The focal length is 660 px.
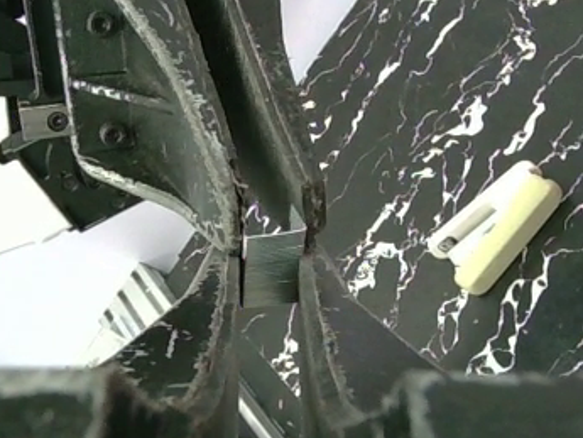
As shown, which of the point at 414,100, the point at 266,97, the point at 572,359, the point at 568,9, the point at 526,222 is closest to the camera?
the point at 266,97

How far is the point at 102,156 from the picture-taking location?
168 mm

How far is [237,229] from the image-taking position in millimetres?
128

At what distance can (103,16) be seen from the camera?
161 mm

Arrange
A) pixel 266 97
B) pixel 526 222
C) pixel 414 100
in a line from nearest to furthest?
pixel 266 97 < pixel 526 222 < pixel 414 100

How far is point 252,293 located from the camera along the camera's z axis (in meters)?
0.132

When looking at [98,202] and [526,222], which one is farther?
[526,222]

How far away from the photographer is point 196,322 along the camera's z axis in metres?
0.098

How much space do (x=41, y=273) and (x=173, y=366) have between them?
28.70 inches

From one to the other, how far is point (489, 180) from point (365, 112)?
6.61 inches

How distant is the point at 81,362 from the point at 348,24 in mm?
517

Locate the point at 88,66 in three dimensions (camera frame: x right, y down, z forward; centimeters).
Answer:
(-5.1, -3.9, 16.4)

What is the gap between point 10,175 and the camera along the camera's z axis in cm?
27.8

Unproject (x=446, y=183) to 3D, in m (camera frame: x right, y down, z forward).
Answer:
(0.136, -0.032, 0.580)

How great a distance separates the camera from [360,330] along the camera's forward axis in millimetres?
95

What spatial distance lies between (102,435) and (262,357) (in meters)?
0.611

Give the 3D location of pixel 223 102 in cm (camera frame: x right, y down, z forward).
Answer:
(-1.6, -2.8, 15.5)

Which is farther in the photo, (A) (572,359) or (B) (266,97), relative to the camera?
(A) (572,359)

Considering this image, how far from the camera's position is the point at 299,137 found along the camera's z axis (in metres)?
0.135

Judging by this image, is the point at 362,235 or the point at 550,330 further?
the point at 362,235

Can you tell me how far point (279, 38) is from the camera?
0.146 m

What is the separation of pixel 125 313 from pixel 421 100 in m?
0.429

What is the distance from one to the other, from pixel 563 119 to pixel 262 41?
45.1 cm
